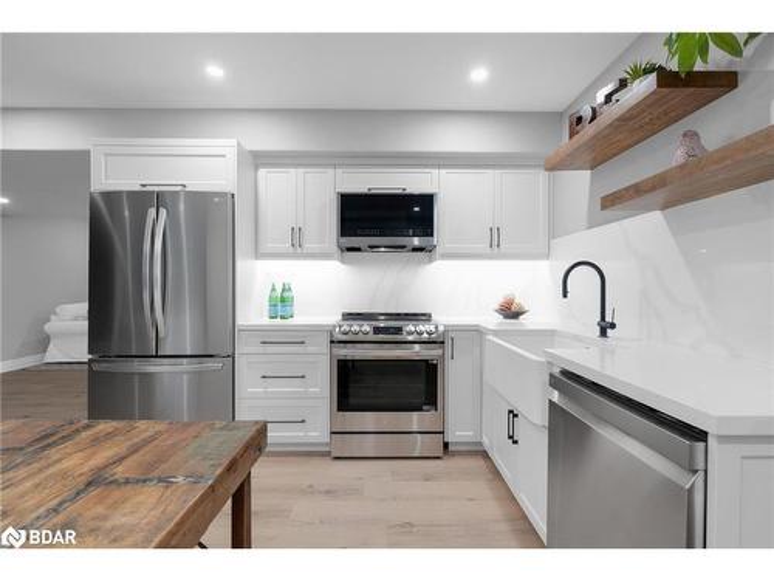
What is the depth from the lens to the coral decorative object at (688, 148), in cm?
173.4
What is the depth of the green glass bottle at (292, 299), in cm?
367.0
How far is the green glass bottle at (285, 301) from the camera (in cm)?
364.1
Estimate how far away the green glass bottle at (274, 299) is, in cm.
365.2
